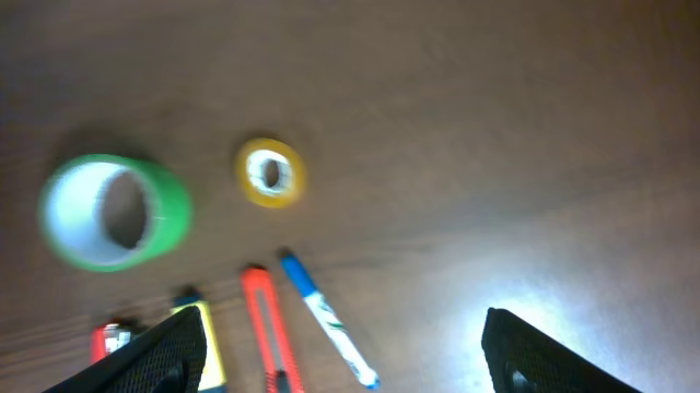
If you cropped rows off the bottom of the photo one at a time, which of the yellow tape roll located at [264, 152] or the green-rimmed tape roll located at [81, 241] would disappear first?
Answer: The green-rimmed tape roll.
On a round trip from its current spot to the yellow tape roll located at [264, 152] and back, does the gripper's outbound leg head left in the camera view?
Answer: Yes.
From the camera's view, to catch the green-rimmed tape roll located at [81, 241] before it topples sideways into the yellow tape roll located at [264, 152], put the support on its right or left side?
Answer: Right.
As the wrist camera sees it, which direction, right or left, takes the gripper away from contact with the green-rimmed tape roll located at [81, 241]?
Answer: Right.
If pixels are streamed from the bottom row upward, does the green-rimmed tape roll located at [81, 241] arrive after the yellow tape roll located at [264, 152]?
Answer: No.
